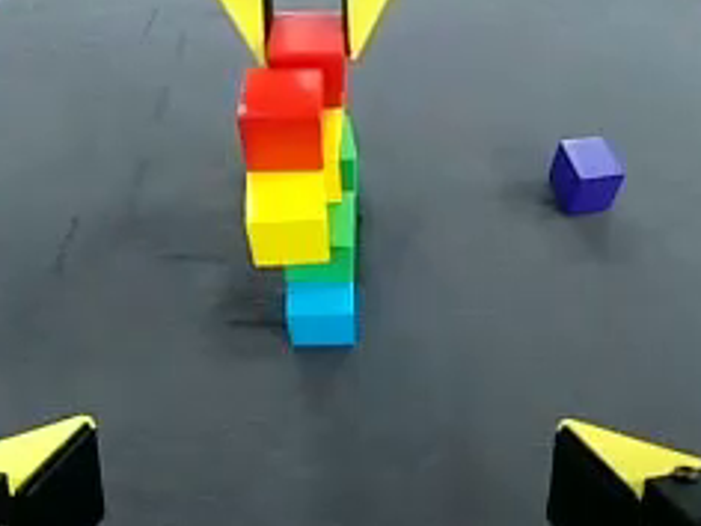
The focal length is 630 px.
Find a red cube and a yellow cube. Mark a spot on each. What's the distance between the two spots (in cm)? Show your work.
Red cube: at (277, 114), depth ≈ 22.4 cm
Yellow cube: at (283, 215), depth ≈ 23.1 cm
Difference in the image plane ≈ 3.7 cm
Depth difference = 23.1 - 22.4 = 0.7 cm
Distance = sqrt(difference in the image plane^2 + depth difference^2) = sqrt(3.7^2 + 0.7^2) = 3.8 cm
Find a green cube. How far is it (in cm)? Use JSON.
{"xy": [337, 277], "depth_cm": 27.2}
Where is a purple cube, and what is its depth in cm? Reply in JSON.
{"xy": [586, 173], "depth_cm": 31.7}
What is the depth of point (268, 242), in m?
0.237
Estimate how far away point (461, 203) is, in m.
0.346
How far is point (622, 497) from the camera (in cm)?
7.5
